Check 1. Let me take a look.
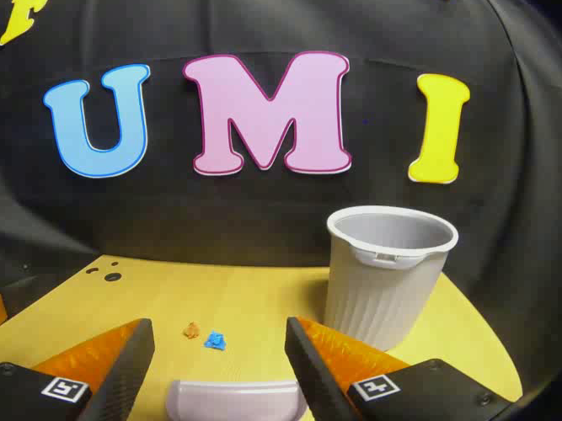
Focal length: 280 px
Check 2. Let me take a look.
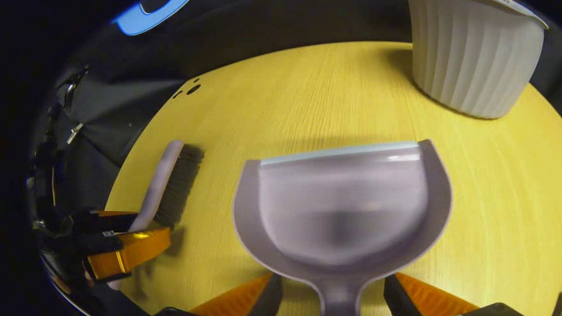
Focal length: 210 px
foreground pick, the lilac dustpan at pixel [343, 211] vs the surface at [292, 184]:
The lilac dustpan at pixel [343, 211]
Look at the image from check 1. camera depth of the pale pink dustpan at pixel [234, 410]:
11.4 in
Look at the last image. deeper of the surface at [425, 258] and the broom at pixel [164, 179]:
The broom at pixel [164, 179]
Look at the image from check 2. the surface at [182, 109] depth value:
18.3 in
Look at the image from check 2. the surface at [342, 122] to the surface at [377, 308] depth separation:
5.5 in
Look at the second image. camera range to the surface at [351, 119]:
9.6 in
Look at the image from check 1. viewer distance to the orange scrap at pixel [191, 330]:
18.1 in
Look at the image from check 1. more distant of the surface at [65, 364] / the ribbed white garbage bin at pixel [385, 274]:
The ribbed white garbage bin at pixel [385, 274]
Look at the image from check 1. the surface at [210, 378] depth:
14.0 in
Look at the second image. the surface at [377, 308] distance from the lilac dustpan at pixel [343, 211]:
3.9 in
